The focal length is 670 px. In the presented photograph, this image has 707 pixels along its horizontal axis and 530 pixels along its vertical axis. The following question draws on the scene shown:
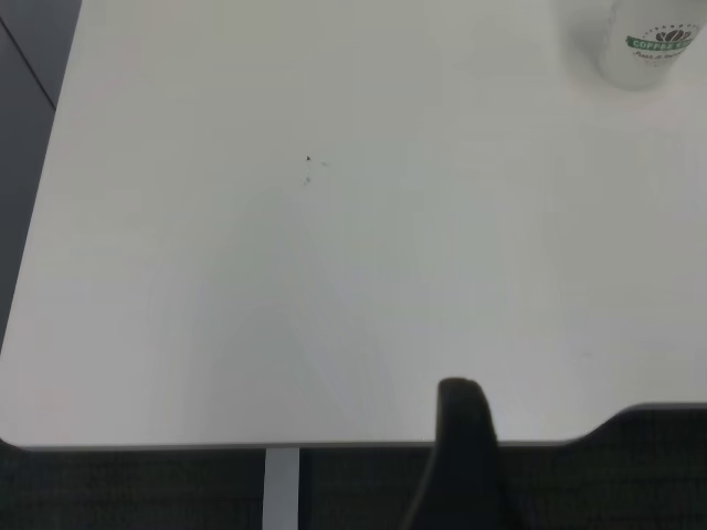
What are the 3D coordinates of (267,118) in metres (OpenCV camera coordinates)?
(-0.079, -0.132, 0.578)

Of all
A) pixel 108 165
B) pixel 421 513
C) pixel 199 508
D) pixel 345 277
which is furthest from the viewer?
pixel 199 508

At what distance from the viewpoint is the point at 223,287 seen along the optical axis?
511 mm

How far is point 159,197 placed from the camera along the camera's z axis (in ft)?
1.79

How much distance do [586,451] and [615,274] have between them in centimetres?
84.7

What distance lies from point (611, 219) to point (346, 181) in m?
0.21

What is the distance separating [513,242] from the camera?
1.729 ft

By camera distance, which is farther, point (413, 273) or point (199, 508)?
point (199, 508)

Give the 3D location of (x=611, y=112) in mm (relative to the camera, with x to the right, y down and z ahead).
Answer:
(213, -137, 580)

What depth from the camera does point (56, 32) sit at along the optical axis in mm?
1187

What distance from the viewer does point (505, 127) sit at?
57.4 centimetres

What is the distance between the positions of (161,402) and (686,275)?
396 millimetres

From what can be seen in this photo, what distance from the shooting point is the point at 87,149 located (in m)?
0.56

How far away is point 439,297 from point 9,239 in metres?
0.81

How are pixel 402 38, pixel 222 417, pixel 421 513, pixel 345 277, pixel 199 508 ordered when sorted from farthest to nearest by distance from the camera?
pixel 199 508, pixel 402 38, pixel 345 277, pixel 222 417, pixel 421 513

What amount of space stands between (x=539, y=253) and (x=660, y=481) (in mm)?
910

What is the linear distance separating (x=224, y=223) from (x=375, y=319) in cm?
14.3

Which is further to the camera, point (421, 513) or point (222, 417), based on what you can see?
point (222, 417)

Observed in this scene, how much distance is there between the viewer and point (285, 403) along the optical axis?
18.61 inches

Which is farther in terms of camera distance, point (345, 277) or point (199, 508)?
point (199, 508)

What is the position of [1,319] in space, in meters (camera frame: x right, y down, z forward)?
(-0.536, 0.070, 1.021)

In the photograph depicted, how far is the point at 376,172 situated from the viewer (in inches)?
21.85

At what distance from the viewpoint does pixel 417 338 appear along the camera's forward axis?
0.49m
